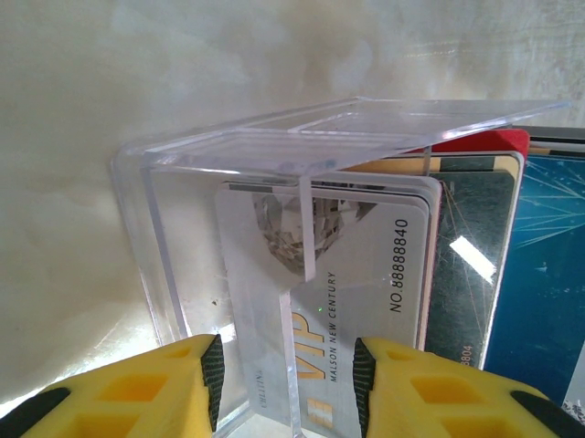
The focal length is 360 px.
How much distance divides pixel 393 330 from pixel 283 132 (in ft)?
0.200

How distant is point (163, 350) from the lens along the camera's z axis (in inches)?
3.11

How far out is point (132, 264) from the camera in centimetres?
9.4

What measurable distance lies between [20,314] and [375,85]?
5.42 inches

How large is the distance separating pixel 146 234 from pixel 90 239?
1.4 cm

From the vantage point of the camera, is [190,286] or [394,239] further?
[190,286]

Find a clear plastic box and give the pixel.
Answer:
(183, 237)

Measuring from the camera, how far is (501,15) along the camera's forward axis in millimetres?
208

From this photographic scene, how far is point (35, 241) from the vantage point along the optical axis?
7.8 cm

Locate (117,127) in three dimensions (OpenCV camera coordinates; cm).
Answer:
(-3.9, -2.2, 8.3)

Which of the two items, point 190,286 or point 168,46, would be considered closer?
point 168,46

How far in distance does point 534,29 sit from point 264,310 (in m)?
0.284

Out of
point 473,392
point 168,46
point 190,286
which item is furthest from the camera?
point 190,286

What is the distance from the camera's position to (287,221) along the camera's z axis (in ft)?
0.270

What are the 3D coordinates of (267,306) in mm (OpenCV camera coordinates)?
(-5, 23, 98)

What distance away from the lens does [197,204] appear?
103 mm

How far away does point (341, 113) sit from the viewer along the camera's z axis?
132 millimetres

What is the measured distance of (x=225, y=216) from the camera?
9.2cm
